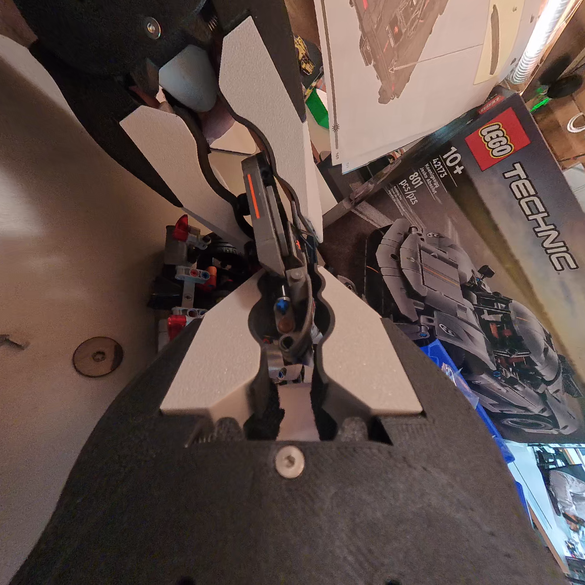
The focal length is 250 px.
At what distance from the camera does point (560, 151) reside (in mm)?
4758

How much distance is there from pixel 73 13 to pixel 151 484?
0.491ft

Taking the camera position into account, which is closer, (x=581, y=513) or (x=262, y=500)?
(x=262, y=500)

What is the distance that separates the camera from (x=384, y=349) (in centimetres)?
8.1

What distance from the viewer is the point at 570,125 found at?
4.36m

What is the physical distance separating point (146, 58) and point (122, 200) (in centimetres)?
13.1

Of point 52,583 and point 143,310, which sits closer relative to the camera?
point 52,583

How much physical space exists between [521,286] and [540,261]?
0.03 metres

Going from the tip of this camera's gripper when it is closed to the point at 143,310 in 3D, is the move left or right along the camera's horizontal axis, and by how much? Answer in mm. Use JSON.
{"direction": "left", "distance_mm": 109}

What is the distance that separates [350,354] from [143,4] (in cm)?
14.3

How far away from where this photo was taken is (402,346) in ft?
0.27

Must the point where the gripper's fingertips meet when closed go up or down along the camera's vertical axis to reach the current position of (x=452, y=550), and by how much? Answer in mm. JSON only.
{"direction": "down", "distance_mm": 56}

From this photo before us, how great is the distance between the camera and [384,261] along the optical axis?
344 mm

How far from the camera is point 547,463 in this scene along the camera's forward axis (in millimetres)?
2687

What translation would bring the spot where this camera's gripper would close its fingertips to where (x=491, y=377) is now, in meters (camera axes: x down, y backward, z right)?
(0.123, -0.163, 0.254)

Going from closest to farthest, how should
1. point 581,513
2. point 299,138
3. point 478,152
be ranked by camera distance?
point 299,138
point 478,152
point 581,513

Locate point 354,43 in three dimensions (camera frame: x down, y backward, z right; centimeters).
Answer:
(-17.8, -17.5, 4.5)

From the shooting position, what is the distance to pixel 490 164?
0.835 feet

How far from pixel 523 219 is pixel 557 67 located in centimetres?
592.0

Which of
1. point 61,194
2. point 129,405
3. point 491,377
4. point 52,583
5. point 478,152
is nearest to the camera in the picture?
point 52,583

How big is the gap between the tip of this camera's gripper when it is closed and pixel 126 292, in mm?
122

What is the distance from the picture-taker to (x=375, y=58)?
185 mm

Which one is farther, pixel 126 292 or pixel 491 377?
pixel 491 377

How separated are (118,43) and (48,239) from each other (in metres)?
0.12

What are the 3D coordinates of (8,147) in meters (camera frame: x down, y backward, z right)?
(-0.095, -0.160, -0.185)

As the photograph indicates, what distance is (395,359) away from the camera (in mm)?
77

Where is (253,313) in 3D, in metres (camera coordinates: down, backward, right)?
(0.008, -0.097, -0.016)
